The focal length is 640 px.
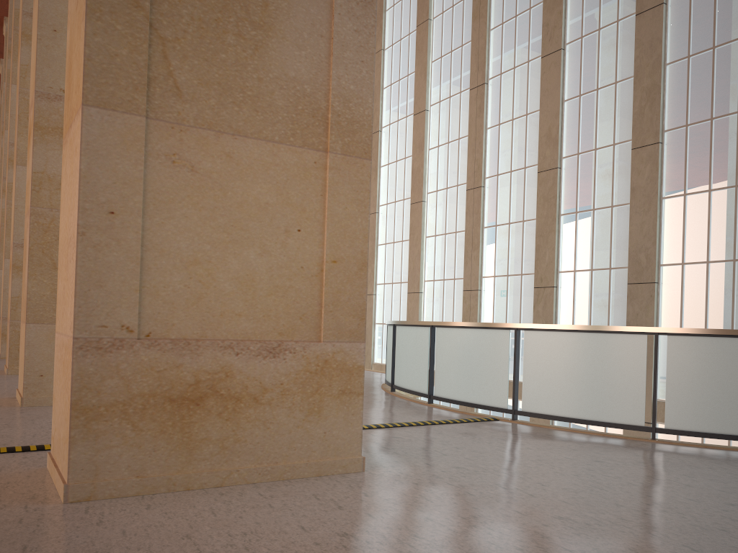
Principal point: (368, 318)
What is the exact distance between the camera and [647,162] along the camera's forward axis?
1617 cm

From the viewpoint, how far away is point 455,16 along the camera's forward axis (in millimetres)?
23258

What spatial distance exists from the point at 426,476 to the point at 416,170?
1926 centimetres

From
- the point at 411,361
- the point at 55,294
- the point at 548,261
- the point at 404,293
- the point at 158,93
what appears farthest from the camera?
the point at 404,293

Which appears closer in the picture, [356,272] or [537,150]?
[356,272]

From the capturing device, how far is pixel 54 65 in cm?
1145

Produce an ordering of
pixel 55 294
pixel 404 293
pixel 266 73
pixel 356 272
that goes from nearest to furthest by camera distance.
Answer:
1. pixel 266 73
2. pixel 356 272
3. pixel 55 294
4. pixel 404 293

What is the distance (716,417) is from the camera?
9.52 m

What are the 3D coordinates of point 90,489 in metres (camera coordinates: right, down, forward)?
(-2.48, 1.53, 5.69)

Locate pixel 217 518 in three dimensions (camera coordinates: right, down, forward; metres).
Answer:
(-1.26, 1.67, 5.31)

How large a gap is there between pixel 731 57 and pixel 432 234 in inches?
452

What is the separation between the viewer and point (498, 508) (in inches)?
232

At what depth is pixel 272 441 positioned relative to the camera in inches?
261

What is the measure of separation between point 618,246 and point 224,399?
44.7 ft

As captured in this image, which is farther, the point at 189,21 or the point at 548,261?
the point at 548,261

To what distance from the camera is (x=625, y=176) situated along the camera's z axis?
55.4 feet

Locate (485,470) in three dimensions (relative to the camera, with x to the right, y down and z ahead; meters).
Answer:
(1.36, 1.78, 7.44)

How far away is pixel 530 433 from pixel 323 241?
5265 mm

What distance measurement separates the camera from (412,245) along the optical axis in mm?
24830

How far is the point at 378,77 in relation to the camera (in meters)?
27.5

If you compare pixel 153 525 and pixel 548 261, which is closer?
pixel 153 525

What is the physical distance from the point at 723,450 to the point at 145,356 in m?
8.14

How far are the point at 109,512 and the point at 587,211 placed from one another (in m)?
15.7
